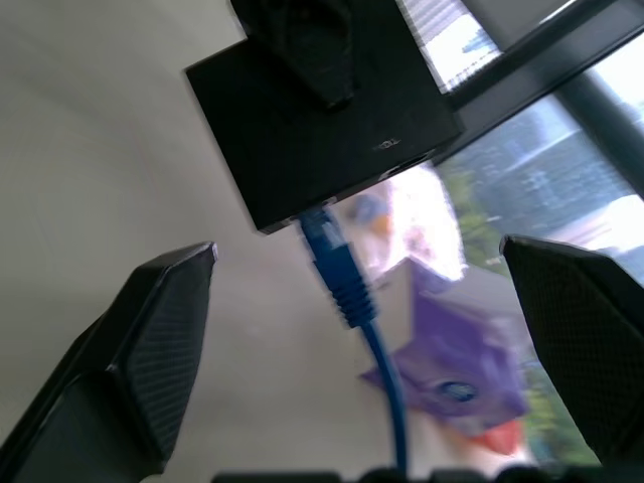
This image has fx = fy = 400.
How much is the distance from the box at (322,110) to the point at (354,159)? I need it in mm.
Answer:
Best guess: 17 mm.
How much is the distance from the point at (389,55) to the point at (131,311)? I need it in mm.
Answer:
Best guess: 94 mm.
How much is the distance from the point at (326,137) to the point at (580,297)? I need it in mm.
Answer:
Best guess: 72 mm.
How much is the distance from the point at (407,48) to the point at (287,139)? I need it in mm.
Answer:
Best guess: 42 mm.
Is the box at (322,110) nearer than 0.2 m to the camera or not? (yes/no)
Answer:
Yes
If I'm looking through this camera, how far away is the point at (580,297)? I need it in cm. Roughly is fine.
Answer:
Roughly 7 cm from the viewpoint.
